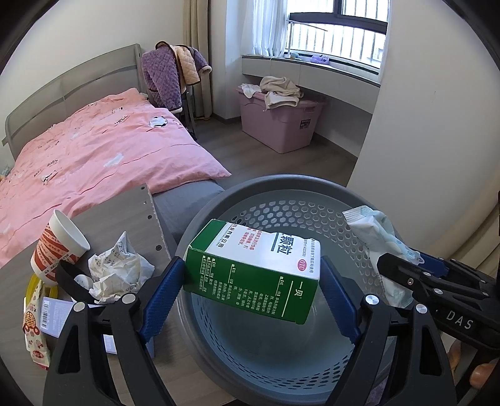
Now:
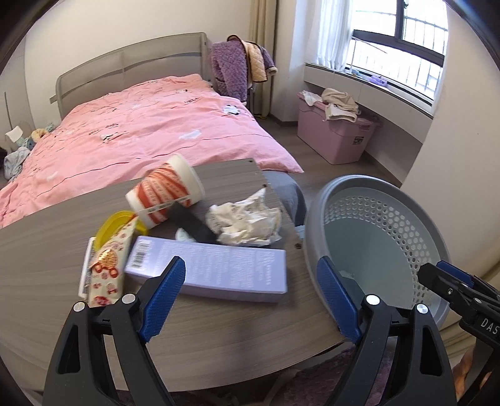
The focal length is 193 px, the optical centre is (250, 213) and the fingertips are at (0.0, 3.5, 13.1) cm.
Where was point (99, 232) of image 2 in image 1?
[27, 292]
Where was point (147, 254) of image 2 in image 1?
[47, 315]
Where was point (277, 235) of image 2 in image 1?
[142, 285]
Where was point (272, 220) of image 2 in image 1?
[129, 271]
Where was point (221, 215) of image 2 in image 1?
[92, 269]
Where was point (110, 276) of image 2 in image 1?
[35, 334]
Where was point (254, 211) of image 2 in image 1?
[114, 262]
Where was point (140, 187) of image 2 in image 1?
[35, 251]
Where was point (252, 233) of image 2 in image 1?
[108, 290]
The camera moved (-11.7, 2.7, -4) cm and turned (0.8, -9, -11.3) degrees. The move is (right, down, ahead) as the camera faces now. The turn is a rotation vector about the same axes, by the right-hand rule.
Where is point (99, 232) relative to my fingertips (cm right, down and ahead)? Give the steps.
Same point in image 1: (27, 292)
Lens distortion: too large to triangulate
Estimated depth ~ 19.1 cm
Right of the camera ~ -19.5 cm
Down from the camera ~ 2.4 cm
Offset = (right, down, depth) - fingertips = (-19.5, 2.4, 19.1) - (0.0, 3.5, 13.1) = (-19.5, -1.1, 6.0) cm
If I closed now, would that point be between the fingertips? no
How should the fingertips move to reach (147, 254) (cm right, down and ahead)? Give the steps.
Same point in image 1: (47, 315)
Lens distortion: too large to triangulate
Estimated depth ~ 16.3 cm
Right of the camera ~ -10.0 cm
Down from the camera ~ 4.0 cm
Offset = (right, down, depth) - fingertips = (-10.0, 4.0, 16.3) - (0.0, 3.5, 13.1) = (-10.0, 0.5, 3.2) cm
If I closed now, would that point be between the fingertips? no
